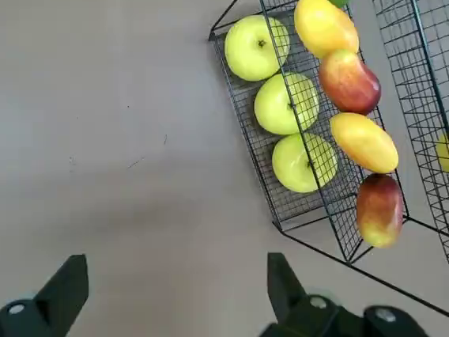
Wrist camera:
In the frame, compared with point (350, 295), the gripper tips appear higher.
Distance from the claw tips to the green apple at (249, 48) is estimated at 42 centimetres.
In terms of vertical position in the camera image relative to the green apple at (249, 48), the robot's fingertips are further down.
